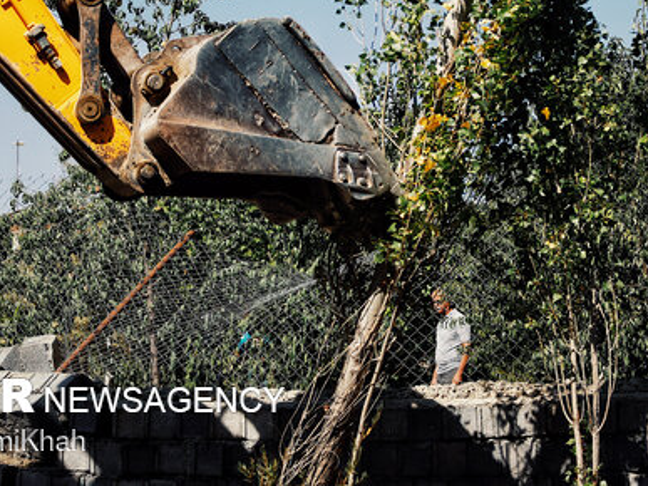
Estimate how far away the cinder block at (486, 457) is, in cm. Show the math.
Opposite edges: (467, 468), (505, 468)
True size: about 22.7 cm
Size in the image = 505 - 467 = 38 px
Focal length: about 1150 px
Distance from the camera = focal length * true size / size in the image = 1150 * 22.7 / 38 = 687.0 cm
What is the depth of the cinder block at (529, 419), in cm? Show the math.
Opposite edges: (528, 402), (528, 436)
True size: about 20.5 cm
Size in the image = 436 - 402 = 34 px
Distance from the camera = focal length * true size / size in the image = 1150 * 20.5 / 34 = 693.4 cm
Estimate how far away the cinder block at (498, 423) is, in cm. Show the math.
Opposite edges: (481, 424), (518, 424)
True size: about 21.9 cm
Size in the image = 518 - 481 = 37 px
Distance from the camera = focal length * true size / size in the image = 1150 * 21.9 / 37 = 680.7 cm
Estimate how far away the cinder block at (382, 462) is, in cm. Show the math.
Opposite edges: (384, 443), (384, 485)
True size: about 25.0 cm
Size in the image = 485 - 443 = 42 px
Distance from the camera = focal length * true size / size in the image = 1150 * 25.0 / 42 = 684.5 cm
